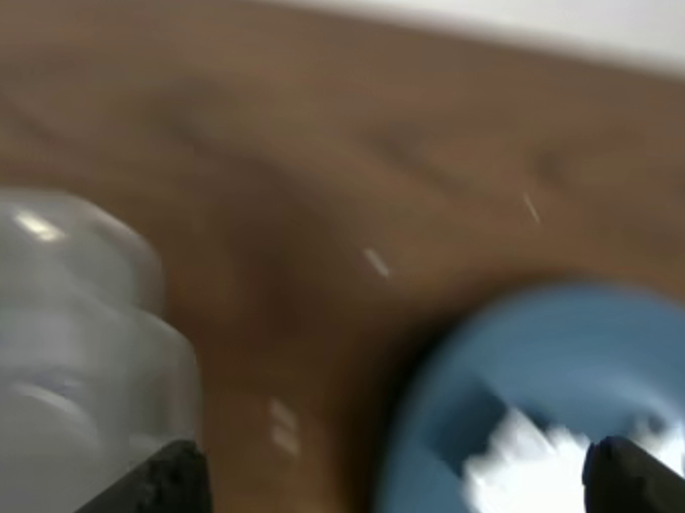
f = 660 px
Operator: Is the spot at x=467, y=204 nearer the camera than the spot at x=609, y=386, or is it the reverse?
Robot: The spot at x=609, y=386 is the nearer one.
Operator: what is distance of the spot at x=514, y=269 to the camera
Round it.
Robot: That's 0.31 m.
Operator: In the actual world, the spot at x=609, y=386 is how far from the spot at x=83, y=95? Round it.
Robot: Best guess: 0.26 m.
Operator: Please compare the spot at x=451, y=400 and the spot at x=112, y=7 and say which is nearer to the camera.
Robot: The spot at x=451, y=400 is closest.
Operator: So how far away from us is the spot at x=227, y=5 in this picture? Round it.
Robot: Maybe 0.35 m.
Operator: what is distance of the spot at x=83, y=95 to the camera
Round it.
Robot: Around 0.30 m.
